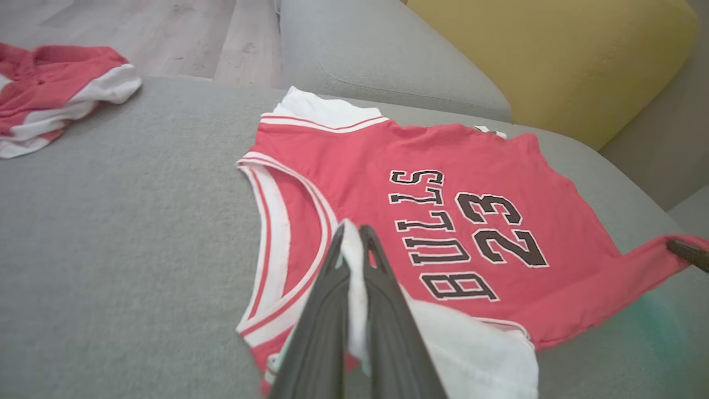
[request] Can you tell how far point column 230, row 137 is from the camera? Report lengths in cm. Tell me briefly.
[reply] Close to 27.3 cm.
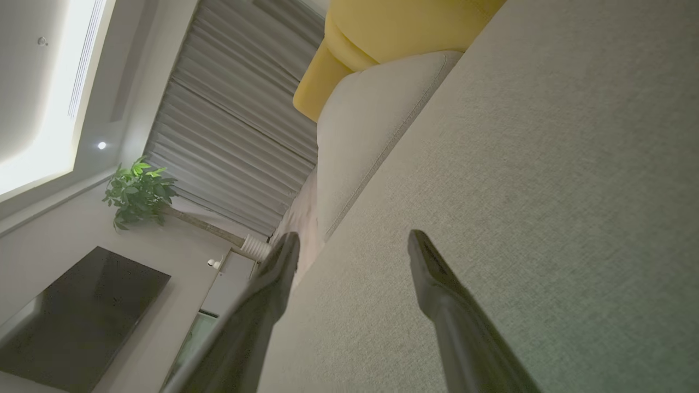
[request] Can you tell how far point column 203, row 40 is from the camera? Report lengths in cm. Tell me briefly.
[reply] Close to 308.2 cm.
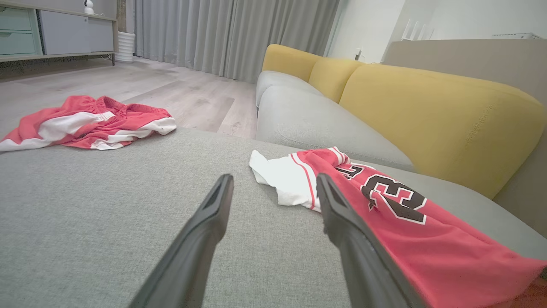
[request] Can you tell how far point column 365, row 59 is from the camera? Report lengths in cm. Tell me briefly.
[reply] Close to 201.4 cm.
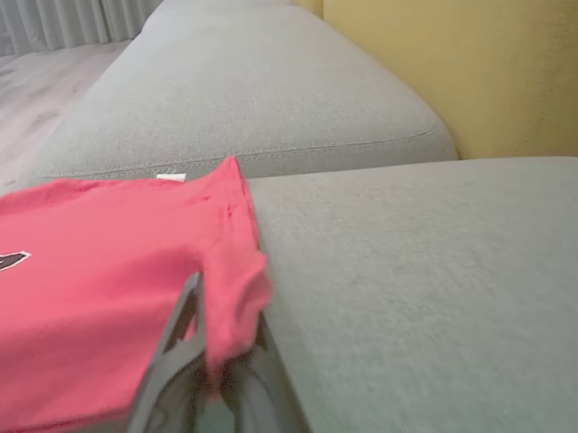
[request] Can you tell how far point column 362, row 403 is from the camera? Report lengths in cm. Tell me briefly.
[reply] Close to 17.7 cm.
